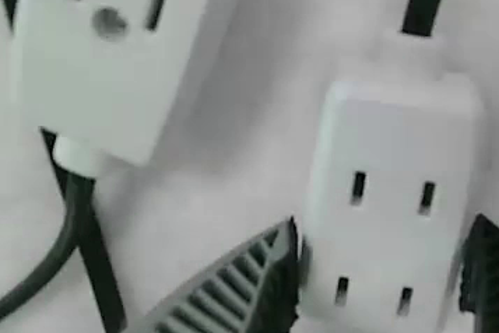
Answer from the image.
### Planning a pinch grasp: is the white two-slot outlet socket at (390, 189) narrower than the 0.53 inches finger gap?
No

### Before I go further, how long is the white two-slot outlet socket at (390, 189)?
5.6 centimetres

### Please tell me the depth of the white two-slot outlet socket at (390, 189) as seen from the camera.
11.0 centimetres

